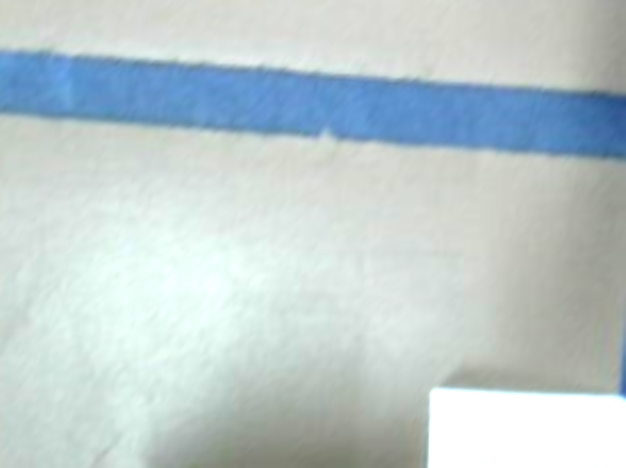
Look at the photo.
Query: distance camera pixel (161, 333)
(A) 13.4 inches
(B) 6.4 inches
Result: (B)
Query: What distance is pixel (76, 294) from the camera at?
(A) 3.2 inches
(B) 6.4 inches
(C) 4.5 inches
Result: (B)
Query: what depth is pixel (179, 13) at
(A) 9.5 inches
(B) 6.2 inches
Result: (B)
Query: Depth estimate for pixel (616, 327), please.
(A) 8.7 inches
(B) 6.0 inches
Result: (B)
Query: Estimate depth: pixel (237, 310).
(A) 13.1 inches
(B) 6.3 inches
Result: (B)
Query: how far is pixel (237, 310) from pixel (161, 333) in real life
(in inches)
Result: 0.5 inches
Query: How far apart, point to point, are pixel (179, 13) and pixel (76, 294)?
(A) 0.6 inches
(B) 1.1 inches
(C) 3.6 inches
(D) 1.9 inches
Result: (D)
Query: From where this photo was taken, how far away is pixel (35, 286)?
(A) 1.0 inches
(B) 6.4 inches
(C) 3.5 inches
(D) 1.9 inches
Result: (B)
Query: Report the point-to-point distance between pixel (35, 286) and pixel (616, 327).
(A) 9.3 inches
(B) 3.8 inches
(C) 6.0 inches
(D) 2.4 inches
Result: (B)
